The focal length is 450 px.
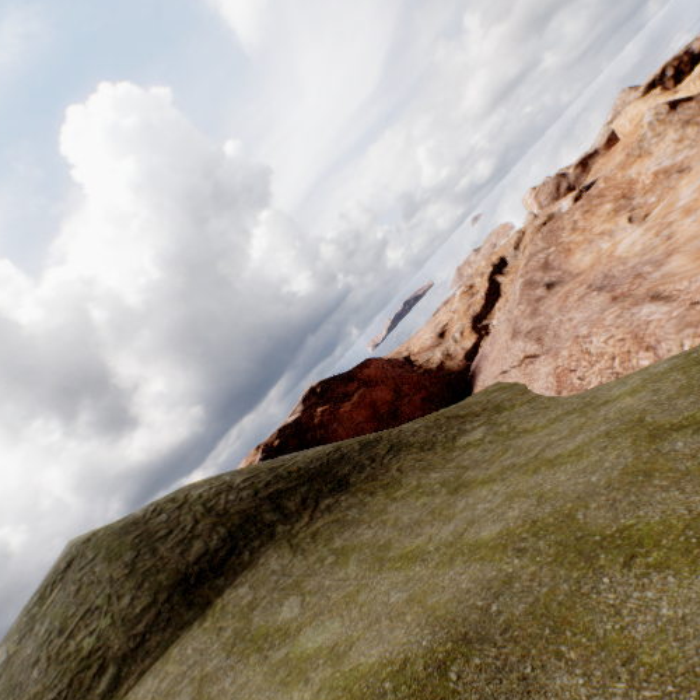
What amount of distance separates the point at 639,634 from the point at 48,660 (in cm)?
1795

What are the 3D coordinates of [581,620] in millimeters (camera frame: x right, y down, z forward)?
(2637, 3088, 4636)

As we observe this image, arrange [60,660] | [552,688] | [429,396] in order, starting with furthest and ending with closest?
[429,396]
[60,660]
[552,688]

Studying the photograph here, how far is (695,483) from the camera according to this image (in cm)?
566

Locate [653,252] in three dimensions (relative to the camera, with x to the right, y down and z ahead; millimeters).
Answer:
(12324, -3902, 17595)

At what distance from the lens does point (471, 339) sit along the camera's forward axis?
142ft

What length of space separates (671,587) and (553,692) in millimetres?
1719

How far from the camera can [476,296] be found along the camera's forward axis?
168 ft

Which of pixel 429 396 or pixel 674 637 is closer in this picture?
pixel 674 637

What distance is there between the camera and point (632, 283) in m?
16.2

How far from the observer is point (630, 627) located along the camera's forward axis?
166 inches

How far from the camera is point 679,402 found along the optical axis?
320 inches

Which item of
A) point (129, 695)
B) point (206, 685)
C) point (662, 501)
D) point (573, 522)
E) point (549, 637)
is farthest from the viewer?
point (129, 695)

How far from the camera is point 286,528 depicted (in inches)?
613

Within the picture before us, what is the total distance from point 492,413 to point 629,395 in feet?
26.5

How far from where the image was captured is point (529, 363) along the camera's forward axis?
20409mm

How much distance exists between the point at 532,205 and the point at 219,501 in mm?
72801

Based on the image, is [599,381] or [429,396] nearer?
[599,381]

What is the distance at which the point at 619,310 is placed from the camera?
14.3 metres

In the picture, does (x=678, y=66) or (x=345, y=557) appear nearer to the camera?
(x=345, y=557)

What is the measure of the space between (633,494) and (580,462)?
7.27ft

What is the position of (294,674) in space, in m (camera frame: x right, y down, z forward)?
(-1.04, 6.13, 8.05)

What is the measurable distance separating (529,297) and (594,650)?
27.0 metres
